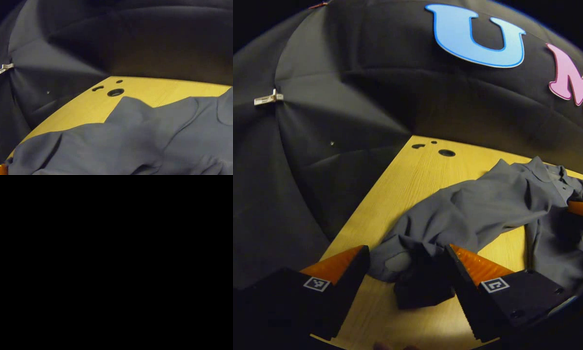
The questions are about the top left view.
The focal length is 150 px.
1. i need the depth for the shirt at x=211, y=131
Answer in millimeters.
Approximately 208 millimeters.
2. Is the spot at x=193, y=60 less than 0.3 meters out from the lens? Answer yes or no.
No.
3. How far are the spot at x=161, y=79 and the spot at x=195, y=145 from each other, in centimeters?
Approximately 30.0 centimeters.
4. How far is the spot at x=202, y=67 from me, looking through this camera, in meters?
Approximately 0.360 meters.
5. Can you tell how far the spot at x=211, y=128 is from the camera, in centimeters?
Approximately 21.7 centimeters.
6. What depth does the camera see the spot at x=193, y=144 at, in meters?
Approximately 0.195 meters.
